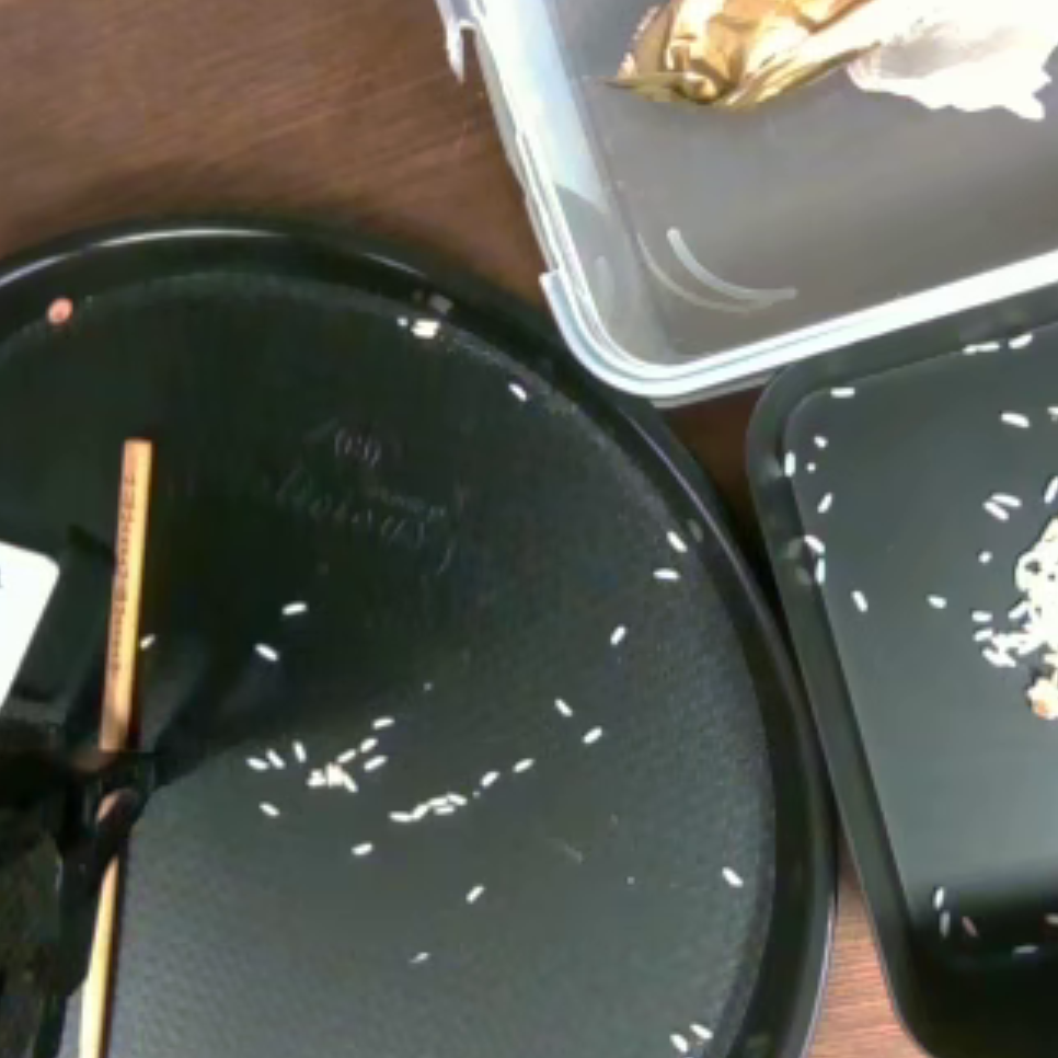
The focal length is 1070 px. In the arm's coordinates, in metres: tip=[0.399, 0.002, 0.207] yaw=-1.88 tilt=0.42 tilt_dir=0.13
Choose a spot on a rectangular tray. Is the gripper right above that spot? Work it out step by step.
Rectangular tray: at (970, 780)
Going straight down, the gripper lands at: (698, 567)
Error right in the picture: about 0.075 m
Error up in the picture: about -0.057 m
Picture right, in the arm's axes = (cos(yaw), sin(yaw)) = (cos(-1.88), sin(-1.88)) = (-0.304, -0.953)
Picture up, in the arm's axes = (-sin(yaw), cos(yaw)) = (0.953, -0.304)
Move = error right * picture right + error up * picture up = 0.075 * (-0.304, -0.953) + (-0.057) * (0.953, -0.304) = (-0.077, -0.054) m
Goal = tip + move = (0.399, 0.002) + (-0.077, -0.054) = (0.322, -0.052) m
Length of the move = sqrt((-0.077)^2 + (-0.054)^2) = 0.094 m
Lined up (within 0.02 m)? 0.094 >= 0.02, so no
